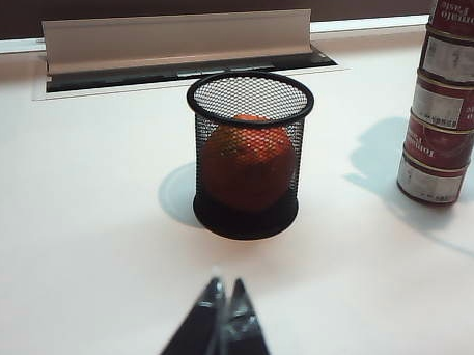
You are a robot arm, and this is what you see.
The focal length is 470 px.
Looking at this photo, what's the depth of the can located at (472, 6)? [inches]

12.4 in.

is the can located at (472, 6) more right than the gripper fingers
True or false?

True.

